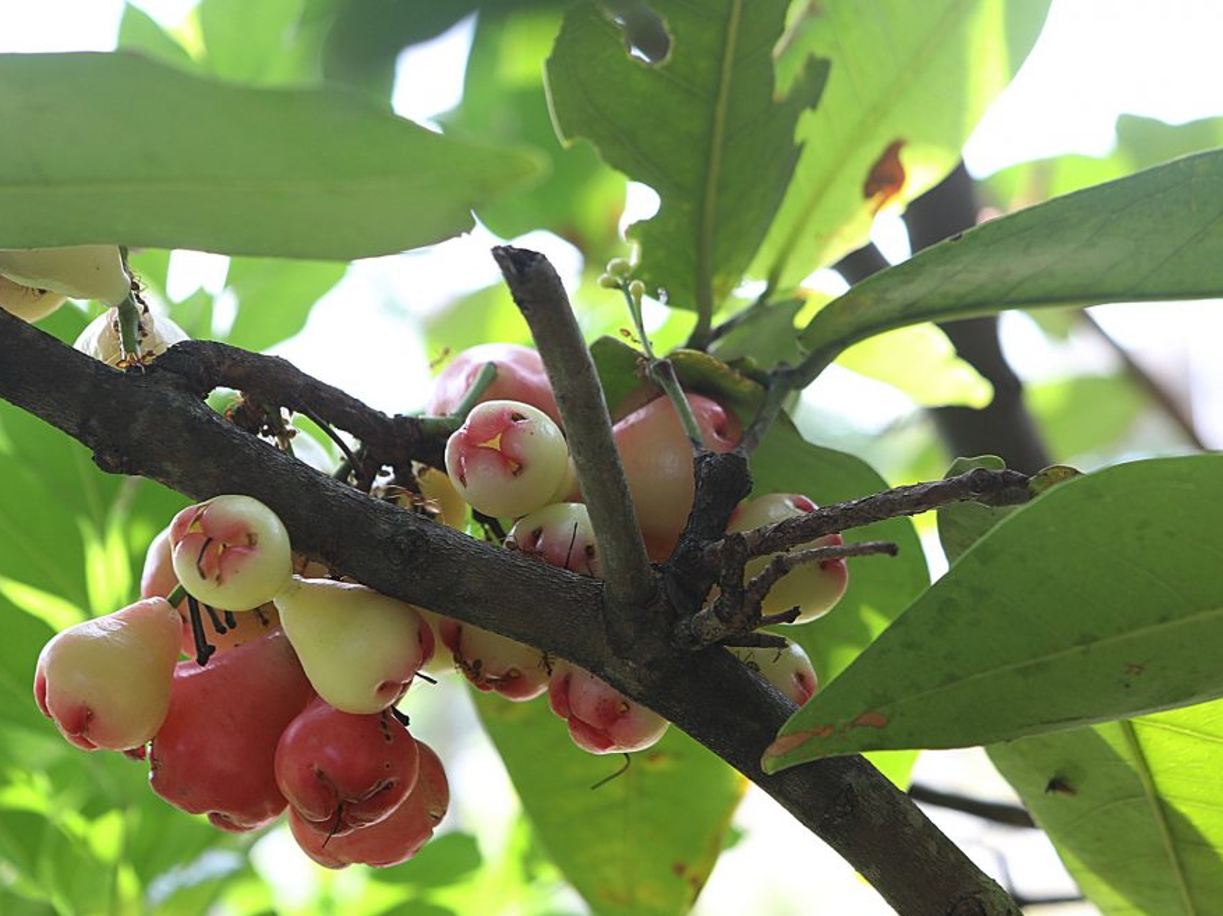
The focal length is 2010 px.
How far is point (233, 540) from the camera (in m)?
0.499
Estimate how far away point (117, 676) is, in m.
0.532
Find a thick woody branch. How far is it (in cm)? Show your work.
Location: (582, 420)
Endpoints: (525, 250), (642, 602)
Span in the image = √((642 − 525)² + (602 − 250)²) = 371 px
Real span ≈ 8.7 cm
Depth = focal length × real span ÷ span in the image = 2010 × 8.7 ÷ 371 = 47.1 cm
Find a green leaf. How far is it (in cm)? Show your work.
Location: (621, 816)
Endpoints: (476, 700), (703, 881)
Span in the image = √((703 − 476)² + (881 − 700)²) = 290 px
Real span ≈ 9.6 cm
Depth = focal length × real span ÷ span in the image = 2010 × 9.6 ÷ 290 = 66.5 cm
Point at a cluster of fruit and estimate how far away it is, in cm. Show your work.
Location: (353, 637)
Endpoints: (41, 658), (836, 538)
Span in the image = √((836 − 41)² + (658 − 538)²) = 804 px
Real span ≈ 21.8 cm
Depth = focal length × real span ÷ span in the image = 2010 × 21.8 ÷ 804 = 54.5 cm
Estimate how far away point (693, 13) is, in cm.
62.5
